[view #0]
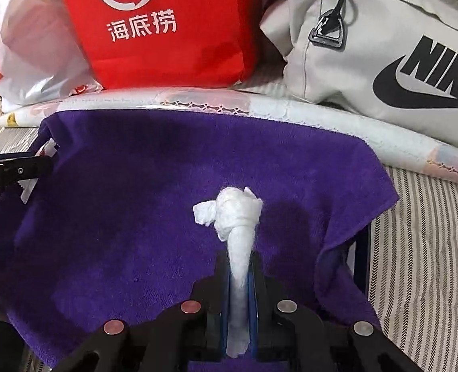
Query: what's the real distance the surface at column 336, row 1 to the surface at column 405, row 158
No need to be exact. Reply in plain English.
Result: Just about 0.15 metres.
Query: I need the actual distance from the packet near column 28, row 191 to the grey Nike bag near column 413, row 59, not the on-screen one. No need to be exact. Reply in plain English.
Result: I get 0.39 metres.
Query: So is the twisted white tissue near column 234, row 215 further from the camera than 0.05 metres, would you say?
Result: Yes.
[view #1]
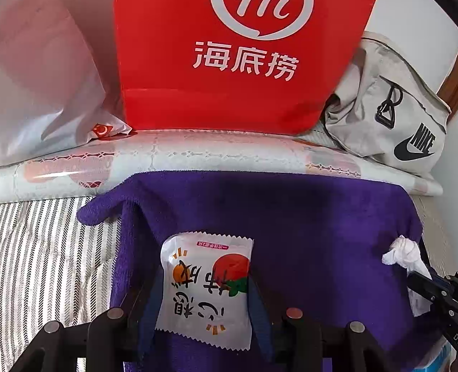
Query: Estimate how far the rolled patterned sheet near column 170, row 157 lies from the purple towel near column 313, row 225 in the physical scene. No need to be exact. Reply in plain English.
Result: About 0.14 metres.
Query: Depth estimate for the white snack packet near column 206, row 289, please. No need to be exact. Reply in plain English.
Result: That's 0.10 metres.
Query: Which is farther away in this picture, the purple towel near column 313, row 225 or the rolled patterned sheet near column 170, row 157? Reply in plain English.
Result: The purple towel is the more distant one.
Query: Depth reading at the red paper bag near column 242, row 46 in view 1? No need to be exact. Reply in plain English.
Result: Close to 0.16 metres.
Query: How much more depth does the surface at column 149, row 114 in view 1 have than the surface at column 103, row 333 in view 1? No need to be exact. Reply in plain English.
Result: 0.15 metres.
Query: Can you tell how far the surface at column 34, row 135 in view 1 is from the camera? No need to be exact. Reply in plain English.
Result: I'd estimate 0.12 metres.
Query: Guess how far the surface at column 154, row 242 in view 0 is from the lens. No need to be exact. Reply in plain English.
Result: Around 0.17 metres.
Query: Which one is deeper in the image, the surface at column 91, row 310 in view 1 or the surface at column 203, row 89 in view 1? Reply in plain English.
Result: The surface at column 203, row 89 in view 1 is further away.
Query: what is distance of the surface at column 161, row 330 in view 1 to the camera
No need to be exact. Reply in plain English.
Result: The camera is 0.11 metres from the surface at column 161, row 330 in view 1.
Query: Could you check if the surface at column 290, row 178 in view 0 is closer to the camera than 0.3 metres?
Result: Yes.
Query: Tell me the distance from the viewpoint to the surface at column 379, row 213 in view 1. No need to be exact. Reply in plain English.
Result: Approximately 0.22 metres.
